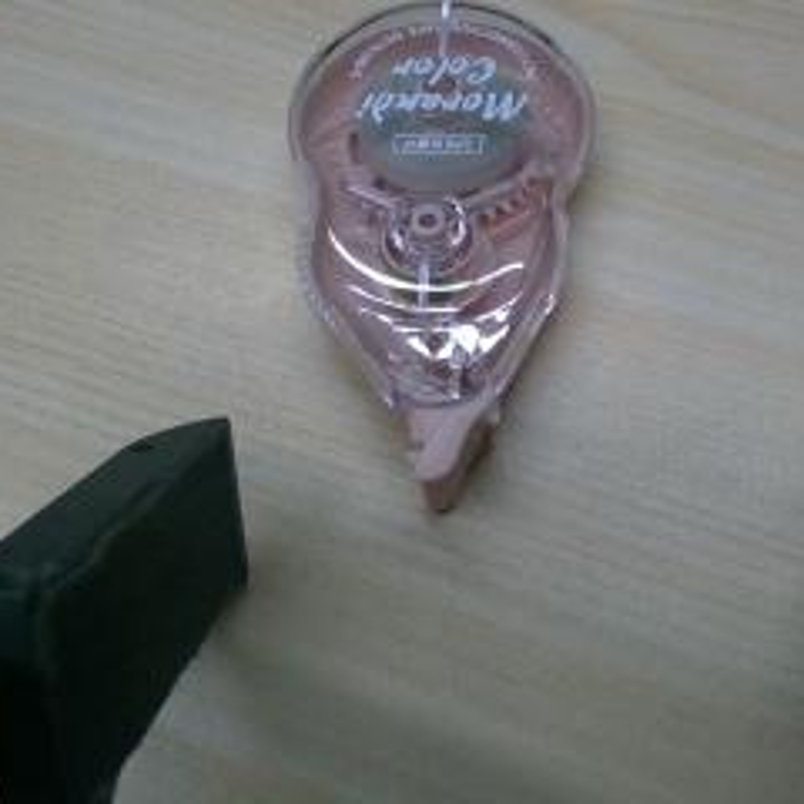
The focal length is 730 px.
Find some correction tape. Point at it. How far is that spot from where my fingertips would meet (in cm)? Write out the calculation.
Where the fingertips would meet: pixel (565, 444), depth ≈ 11.2 cm
Correction tape: pixel (443, 108), depth ≈ 11.8 cm
Ahead = object depth - fingertip depth = 11.8 - 11.2 = 0.6 cm
Right of the fingertips ≈ -1.9 cm
Down from the fingertips ≈ -5.4 cm
Total distance = √(ahead² + right² + down²) = √(0.6² + (-1.9)² + (-5.4)²) = 5.8 cm
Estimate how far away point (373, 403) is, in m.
0.11
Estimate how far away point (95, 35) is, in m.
0.15
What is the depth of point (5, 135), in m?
0.14
